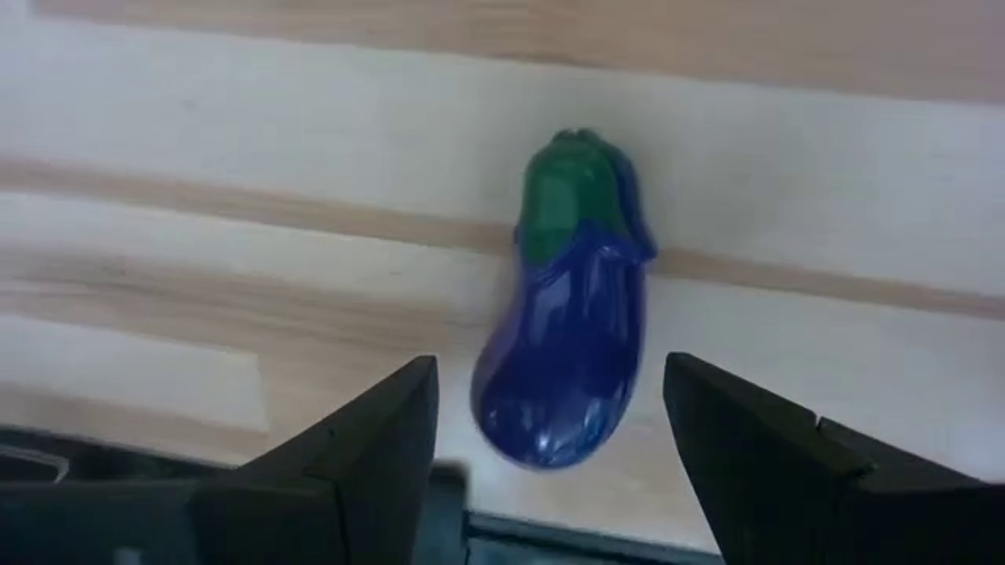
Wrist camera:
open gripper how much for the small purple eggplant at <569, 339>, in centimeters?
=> About 2.7 cm across.
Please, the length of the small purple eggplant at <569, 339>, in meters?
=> Estimated 0.070 m.
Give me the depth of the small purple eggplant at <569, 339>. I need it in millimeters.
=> 101 mm or so.
